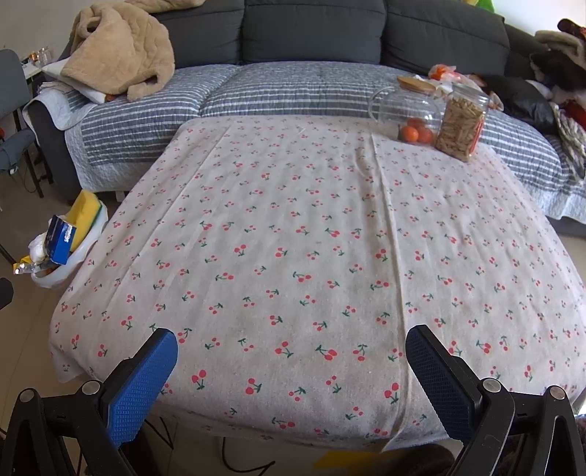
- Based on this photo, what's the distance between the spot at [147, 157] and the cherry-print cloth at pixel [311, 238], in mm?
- 631 mm
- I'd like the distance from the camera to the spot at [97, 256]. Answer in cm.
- 27.6 cm
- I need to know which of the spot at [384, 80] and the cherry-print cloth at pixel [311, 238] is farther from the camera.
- The spot at [384, 80]
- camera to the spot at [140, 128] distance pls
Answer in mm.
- 599 mm
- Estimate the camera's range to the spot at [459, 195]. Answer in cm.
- 36.3 cm
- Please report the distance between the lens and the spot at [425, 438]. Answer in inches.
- 6.9 in
